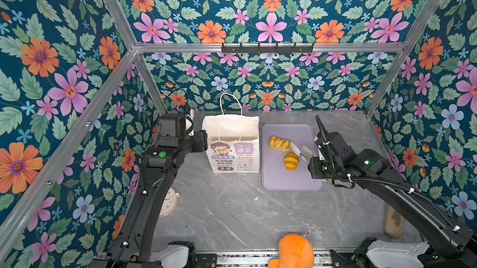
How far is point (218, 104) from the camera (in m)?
1.236
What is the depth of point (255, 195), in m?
0.927
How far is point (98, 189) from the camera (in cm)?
78.1
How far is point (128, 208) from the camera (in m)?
0.434
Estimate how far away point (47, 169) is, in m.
0.559
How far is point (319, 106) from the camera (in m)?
1.240
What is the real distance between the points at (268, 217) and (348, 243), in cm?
31.2
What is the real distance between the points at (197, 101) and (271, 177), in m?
0.600
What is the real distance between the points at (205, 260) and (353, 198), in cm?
63.5
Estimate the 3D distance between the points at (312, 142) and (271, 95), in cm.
33.7
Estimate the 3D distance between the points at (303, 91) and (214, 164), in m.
0.610
